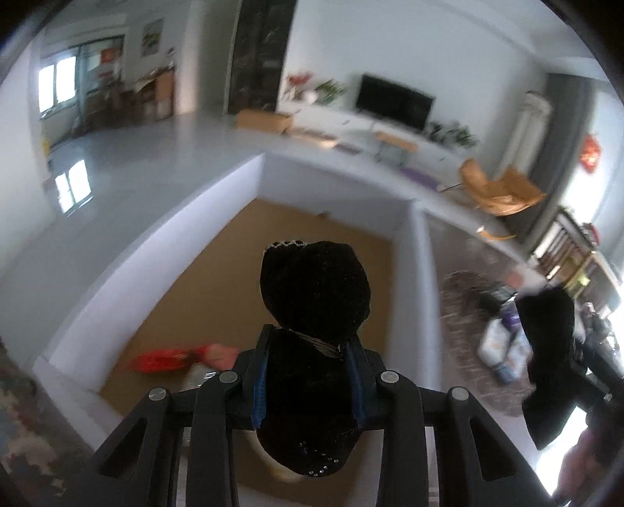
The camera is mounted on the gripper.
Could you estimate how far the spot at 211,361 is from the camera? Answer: approximately 214 millimeters
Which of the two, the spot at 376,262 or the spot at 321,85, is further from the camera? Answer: the spot at 321,85
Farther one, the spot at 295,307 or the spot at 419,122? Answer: the spot at 419,122
